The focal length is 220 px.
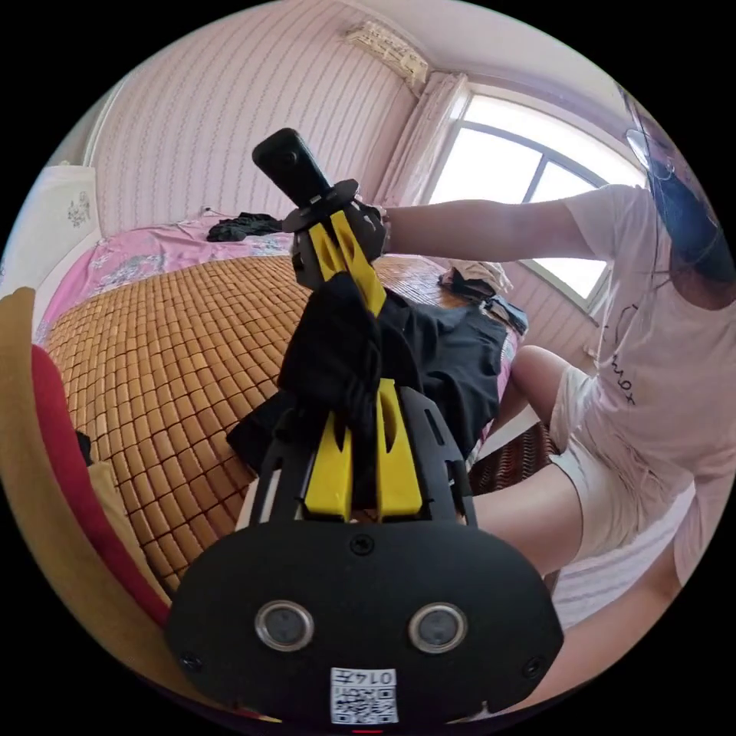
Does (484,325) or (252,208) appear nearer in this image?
(484,325)

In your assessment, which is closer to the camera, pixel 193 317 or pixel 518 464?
pixel 193 317

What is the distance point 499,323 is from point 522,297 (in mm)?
1422

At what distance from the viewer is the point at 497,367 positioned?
71.5 centimetres

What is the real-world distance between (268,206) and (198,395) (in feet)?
7.959

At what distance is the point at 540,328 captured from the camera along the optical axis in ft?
6.831

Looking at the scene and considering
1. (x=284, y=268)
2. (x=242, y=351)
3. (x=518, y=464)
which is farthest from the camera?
(x=284, y=268)

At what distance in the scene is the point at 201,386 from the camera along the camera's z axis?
33.3cm

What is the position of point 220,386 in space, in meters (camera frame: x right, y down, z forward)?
(-0.288, 0.019, 0.353)

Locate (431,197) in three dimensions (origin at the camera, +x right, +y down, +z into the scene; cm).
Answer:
(85.7, -255.0, 238.8)

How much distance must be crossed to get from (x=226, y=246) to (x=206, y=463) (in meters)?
1.101

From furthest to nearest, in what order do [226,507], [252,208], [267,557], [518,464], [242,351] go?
[252,208]
[518,464]
[242,351]
[226,507]
[267,557]

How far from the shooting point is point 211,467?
0.833 feet

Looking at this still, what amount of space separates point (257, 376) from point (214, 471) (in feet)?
0.661

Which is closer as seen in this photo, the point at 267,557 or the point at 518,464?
the point at 267,557

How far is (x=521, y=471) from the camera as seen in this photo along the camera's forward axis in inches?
23.28

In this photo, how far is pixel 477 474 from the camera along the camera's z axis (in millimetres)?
831

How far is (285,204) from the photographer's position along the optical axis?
5.961 ft

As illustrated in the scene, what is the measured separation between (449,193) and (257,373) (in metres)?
3.381

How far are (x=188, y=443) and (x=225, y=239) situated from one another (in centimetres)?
117.9

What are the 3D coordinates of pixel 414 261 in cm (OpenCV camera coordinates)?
(37.0, -98.1, 168.7)

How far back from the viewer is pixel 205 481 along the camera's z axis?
23.6 cm

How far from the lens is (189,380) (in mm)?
331
